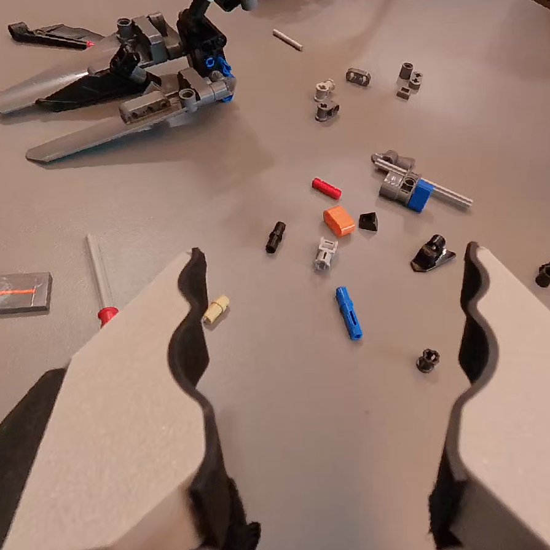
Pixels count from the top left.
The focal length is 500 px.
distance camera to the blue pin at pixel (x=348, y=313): 20.2 centimetres
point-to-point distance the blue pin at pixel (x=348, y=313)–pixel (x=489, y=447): 13.3 centimetres
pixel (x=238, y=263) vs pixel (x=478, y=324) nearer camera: pixel (x=478, y=324)
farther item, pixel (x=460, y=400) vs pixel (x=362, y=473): pixel (x=362, y=473)
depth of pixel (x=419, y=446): 17.5 centimetres
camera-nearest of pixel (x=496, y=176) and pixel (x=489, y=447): pixel (x=489, y=447)
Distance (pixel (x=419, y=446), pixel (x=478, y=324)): 9.6 centimetres
